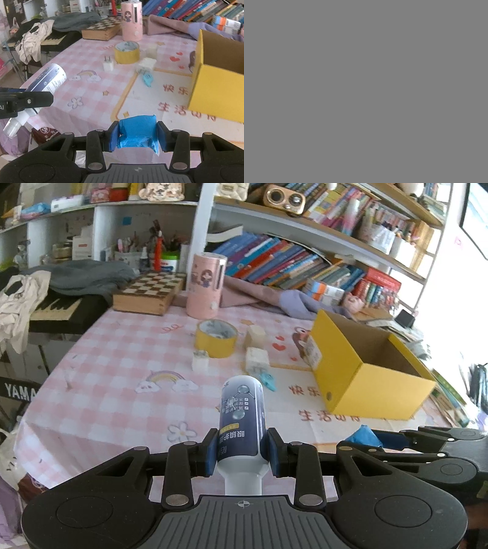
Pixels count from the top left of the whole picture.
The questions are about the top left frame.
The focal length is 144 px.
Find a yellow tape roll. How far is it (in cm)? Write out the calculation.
Pixel: (127, 52)
Opposite edges: (114, 52), (139, 52)
Size in pixels = 139 - 114 = 25 px
Actual size ~ 8.0 cm
Depth = focal length * actual size / size in pixels = 144 * 8.0 / 25 = 46.1 cm
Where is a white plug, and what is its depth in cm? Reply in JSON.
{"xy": [108, 65], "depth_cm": 40.9}
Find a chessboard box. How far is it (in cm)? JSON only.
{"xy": [102, 28], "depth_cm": 58.5}
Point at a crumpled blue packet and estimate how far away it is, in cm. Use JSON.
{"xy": [137, 131], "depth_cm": 13.4}
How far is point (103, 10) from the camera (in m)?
0.873
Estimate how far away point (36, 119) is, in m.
0.491
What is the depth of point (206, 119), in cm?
28.4
